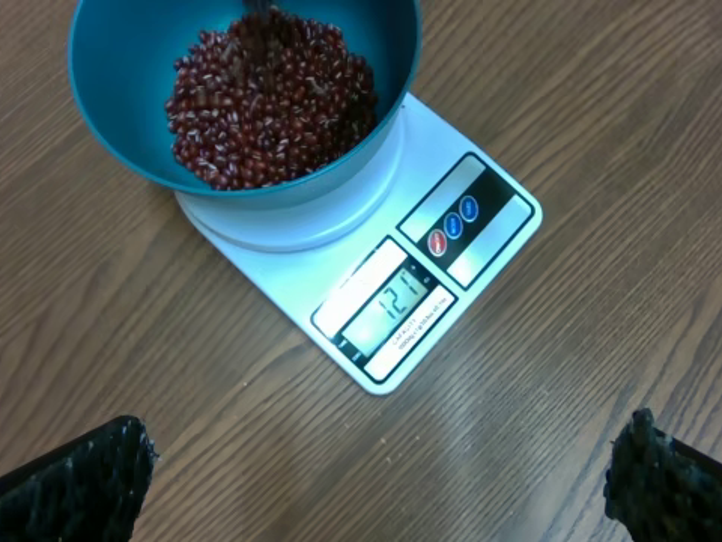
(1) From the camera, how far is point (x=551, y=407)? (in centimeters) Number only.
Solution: 27.4
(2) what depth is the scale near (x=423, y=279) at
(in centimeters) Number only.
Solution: 28.1
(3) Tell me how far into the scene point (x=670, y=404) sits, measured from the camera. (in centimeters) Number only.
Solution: 26.9
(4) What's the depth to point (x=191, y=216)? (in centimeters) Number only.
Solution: 29.3
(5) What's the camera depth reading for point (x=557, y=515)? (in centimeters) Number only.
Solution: 26.0
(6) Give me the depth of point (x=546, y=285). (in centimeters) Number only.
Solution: 29.2
